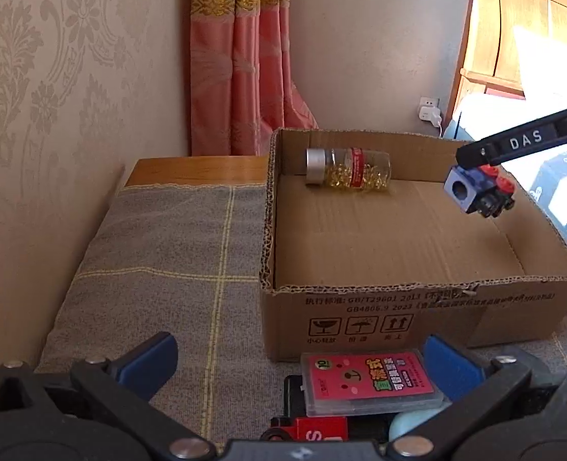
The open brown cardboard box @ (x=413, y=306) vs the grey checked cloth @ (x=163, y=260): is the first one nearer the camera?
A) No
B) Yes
B) Yes
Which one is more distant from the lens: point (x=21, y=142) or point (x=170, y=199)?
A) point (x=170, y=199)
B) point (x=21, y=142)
A) point (x=170, y=199)
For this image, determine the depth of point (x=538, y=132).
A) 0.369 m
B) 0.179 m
B) 0.179 m
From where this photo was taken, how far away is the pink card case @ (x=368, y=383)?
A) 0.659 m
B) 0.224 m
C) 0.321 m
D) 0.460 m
B) 0.224 m
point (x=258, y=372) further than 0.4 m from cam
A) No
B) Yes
A) No
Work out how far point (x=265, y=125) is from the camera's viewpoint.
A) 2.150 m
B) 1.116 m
B) 1.116 m
